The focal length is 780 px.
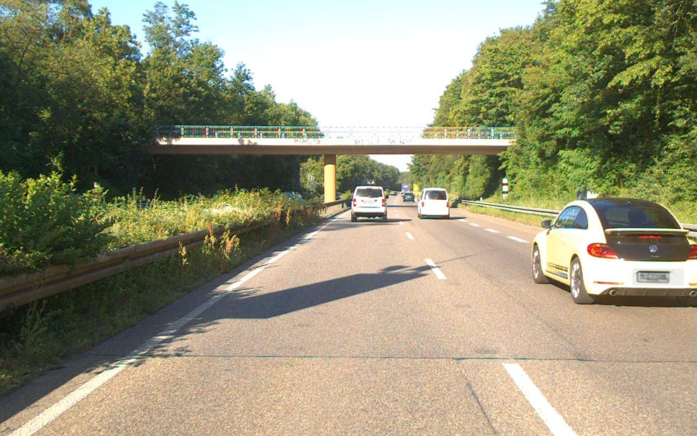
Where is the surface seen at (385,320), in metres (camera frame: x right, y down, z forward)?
(0.44, 1.16, 9.29)

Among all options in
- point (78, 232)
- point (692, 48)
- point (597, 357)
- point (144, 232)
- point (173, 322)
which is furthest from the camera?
point (692, 48)

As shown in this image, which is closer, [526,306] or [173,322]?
[173,322]

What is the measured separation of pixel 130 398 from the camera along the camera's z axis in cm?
586

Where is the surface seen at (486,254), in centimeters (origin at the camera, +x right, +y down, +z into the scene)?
(342, 86, 1934)

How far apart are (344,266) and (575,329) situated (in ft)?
25.5

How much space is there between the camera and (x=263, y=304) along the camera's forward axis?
34.9ft

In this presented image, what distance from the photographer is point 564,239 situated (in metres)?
12.4

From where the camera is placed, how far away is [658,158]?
3191cm

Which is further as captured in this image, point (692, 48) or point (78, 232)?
point (692, 48)

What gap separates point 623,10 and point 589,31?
158cm

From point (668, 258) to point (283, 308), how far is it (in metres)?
4.90

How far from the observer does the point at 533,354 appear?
7438 mm

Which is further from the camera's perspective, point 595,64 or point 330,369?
point 595,64

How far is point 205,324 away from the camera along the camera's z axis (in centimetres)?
907

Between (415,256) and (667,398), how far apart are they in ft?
42.2

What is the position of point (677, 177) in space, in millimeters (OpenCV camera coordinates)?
(12577, -1474, 29482)

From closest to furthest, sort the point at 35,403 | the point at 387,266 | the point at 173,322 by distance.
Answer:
the point at 35,403 → the point at 173,322 → the point at 387,266

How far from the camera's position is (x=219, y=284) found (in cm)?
1281

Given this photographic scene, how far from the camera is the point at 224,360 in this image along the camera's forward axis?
7254 millimetres

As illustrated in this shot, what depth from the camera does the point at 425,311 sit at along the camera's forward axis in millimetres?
9964

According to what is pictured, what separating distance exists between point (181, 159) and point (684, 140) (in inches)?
2285

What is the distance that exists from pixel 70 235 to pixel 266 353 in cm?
230
